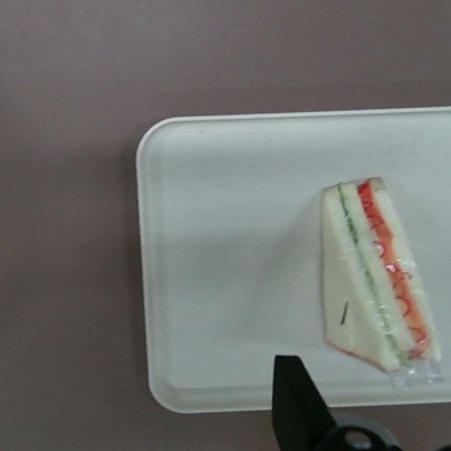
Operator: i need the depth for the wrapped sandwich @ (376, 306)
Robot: 0.363 m
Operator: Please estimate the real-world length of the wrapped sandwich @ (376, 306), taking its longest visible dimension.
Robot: 0.145 m
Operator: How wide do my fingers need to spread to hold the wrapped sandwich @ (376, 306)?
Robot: 0.079 m
